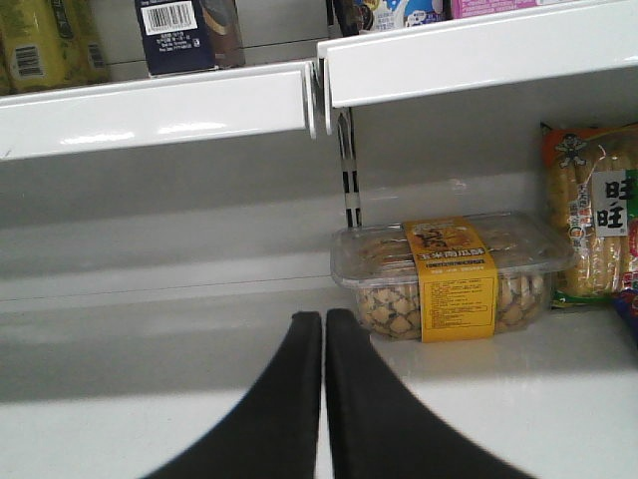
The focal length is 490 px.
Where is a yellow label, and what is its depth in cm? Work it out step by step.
Position in the image: (455, 274)
Edge pixels: (418, 284), (496, 272)
Span in the image = √((496 − 418)² + (284 − 272)²) = 79 px
Real span ≈ 7.3 cm
Depth = focal length × real span / span in the image = 490 × 7.3 / 79 = 45.3 cm
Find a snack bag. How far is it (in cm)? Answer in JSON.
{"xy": [594, 215], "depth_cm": 52.9}
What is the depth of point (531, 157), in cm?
58.3
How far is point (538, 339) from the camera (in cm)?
49.5
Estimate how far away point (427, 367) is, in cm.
47.8
